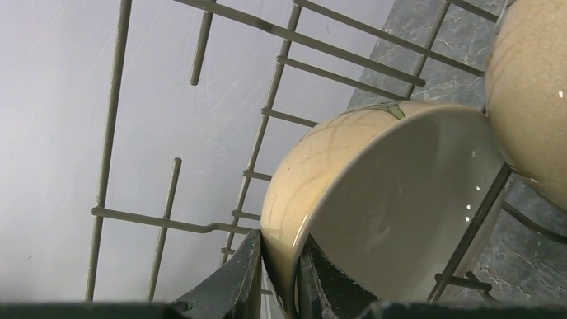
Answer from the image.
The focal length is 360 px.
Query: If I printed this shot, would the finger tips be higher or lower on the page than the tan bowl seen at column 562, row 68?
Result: lower
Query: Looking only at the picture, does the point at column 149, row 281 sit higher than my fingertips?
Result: no
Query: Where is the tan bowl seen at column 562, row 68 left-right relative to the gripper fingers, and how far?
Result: 6.7 cm right
